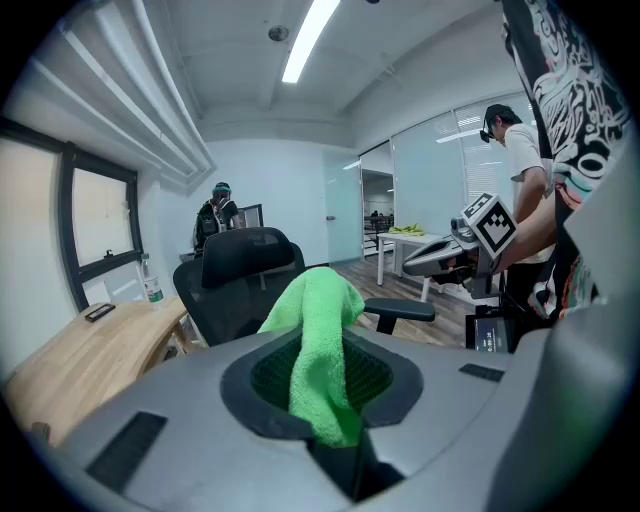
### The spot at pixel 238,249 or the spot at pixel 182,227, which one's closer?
The spot at pixel 238,249

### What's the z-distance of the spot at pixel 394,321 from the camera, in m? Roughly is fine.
About 0.5 m

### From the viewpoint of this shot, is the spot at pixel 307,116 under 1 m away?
No

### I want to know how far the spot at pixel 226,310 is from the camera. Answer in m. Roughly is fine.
About 0.4 m

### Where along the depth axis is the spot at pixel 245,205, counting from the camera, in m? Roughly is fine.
About 2.3 m

